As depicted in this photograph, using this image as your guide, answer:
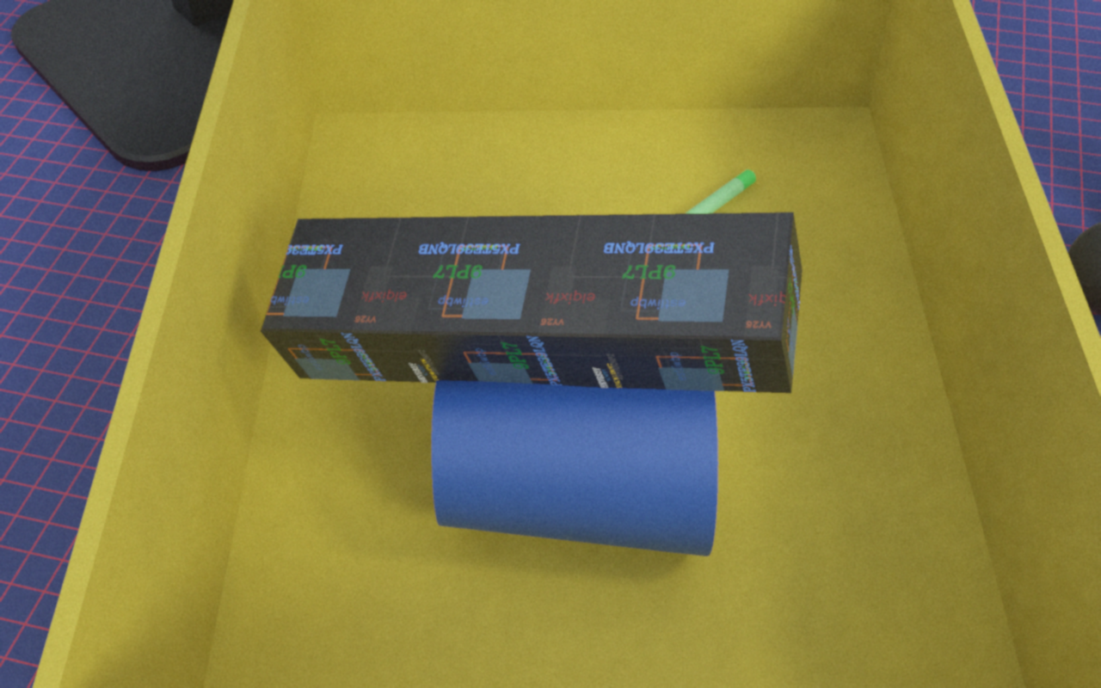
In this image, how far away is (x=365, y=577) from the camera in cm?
47.3

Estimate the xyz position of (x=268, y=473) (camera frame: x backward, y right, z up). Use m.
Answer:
(-0.505, -0.112, -0.052)

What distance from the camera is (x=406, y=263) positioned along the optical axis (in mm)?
442

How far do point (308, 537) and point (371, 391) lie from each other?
74 mm

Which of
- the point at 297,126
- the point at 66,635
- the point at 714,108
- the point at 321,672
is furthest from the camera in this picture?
the point at 714,108

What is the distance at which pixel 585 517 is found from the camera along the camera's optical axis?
0.44 m

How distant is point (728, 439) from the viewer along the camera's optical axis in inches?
20.20

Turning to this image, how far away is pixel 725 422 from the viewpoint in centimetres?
51.9

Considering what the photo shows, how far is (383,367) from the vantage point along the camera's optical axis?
45.1 cm

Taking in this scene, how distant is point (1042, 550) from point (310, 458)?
27.6cm

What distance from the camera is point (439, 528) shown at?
1.596 feet

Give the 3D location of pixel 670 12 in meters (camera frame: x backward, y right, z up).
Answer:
(-0.612, 0.058, 0.161)

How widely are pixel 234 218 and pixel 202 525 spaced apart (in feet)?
0.40

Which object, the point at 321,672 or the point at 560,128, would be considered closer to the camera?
the point at 321,672

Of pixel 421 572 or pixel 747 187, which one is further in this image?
pixel 747 187

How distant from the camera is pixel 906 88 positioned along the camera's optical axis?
0.58 m

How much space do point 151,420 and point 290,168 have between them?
9.01 inches
